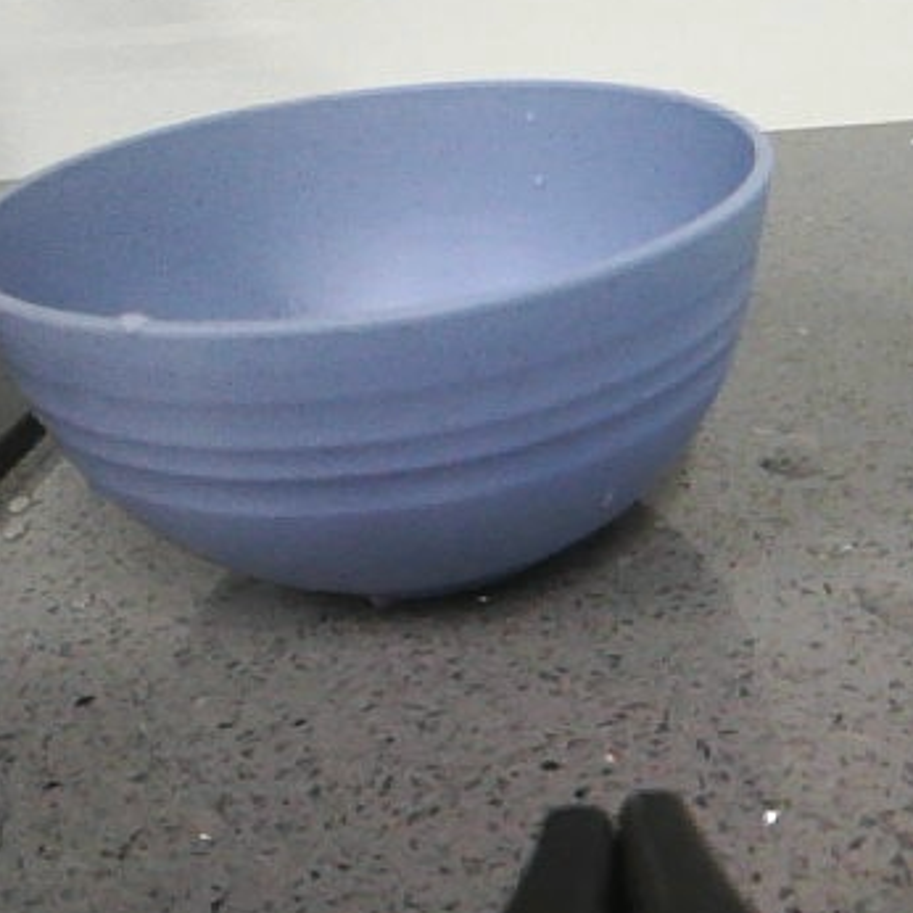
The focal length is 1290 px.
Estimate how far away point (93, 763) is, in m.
0.22
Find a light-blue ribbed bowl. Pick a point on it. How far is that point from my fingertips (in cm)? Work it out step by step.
Where the fingertips would meet: at (630, 896), depth ≈ 11.7 cm
Light-blue ribbed bowl: at (378, 336), depth ≈ 17.8 cm
Forward = object depth - fingertip depth = 17.8 - 11.7 = 6.1 cm
Right of the fingertips ≈ -3.4 cm
Down from the fingertips ≈ -6.1 cm
Distance = √(forward² + right² + down²) = √(6.1² + (-3.4)² + (-6.1)²) = 9.3 cm
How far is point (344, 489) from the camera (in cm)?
19.8
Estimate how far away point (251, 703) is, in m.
0.23
